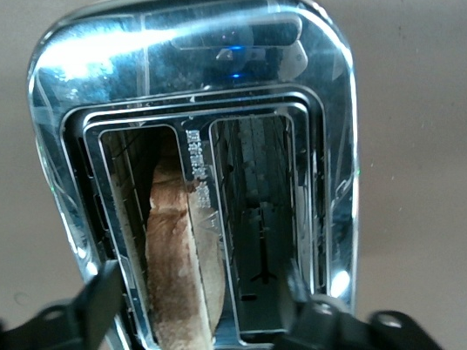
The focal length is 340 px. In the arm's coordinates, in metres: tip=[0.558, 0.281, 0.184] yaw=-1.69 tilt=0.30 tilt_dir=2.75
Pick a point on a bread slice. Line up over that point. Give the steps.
Bread slice: at (179, 266)
Spot straight below the gripper: (200, 272)
Offset right in the picture: about -0.006 m
Offset up in the picture: about 0.015 m
Picture right, in the arm's axes = (cos(yaw), sin(yaw)) = (cos(-1.69), sin(-1.69)) = (-0.119, -0.993)
Picture up, in the arm's axes = (-sin(yaw), cos(yaw)) = (0.993, -0.119)
Move = offset right * picture right + offset up * picture up = -0.006 * (-0.119, -0.993) + 0.015 * (0.993, -0.119) = (0.016, 0.004) m
Goal = tip + move = (0.558, 0.281) + (0.016, 0.004) = (0.574, 0.285) m
Length of the move = sqrt(0.016^2 + 0.004^2) = 0.016 m
Lined up before the move (within 0.02 m)? 0.016 < 0.02, so yes
